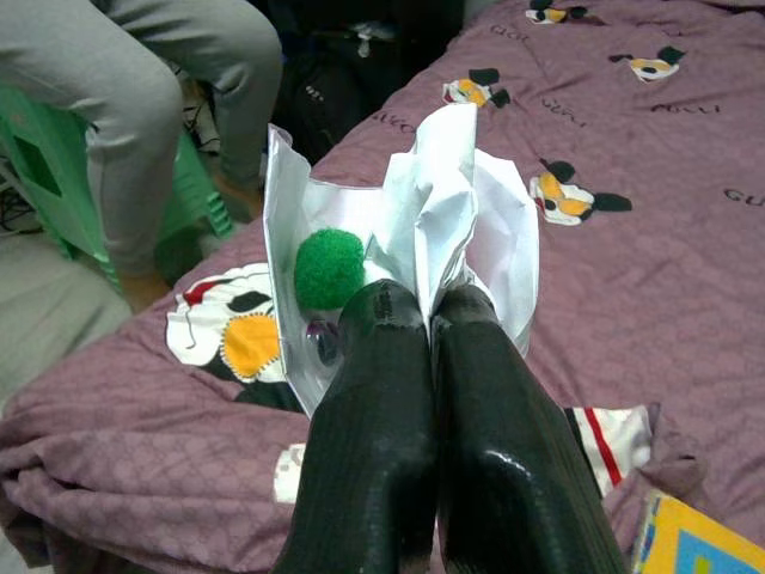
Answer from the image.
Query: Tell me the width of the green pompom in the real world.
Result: Just about 1.5 cm.
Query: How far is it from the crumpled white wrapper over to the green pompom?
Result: About 3.3 cm.
